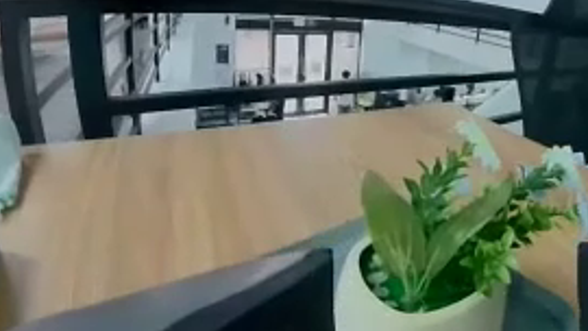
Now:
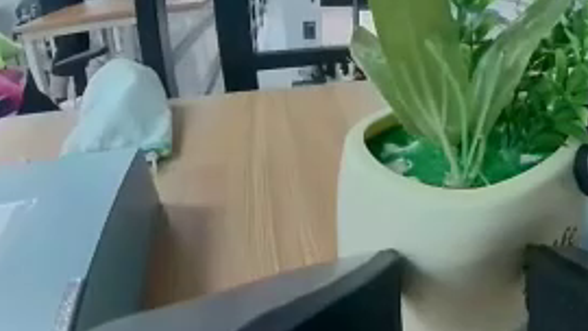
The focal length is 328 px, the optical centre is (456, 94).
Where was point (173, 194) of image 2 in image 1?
[12, 244]
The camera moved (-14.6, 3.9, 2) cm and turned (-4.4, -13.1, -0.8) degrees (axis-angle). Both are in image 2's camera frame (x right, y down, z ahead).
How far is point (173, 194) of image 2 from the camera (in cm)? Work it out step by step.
Same point in image 1: (12, 244)
Lens distortion: too large to triangulate
Estimated depth ≈ 23.7 cm
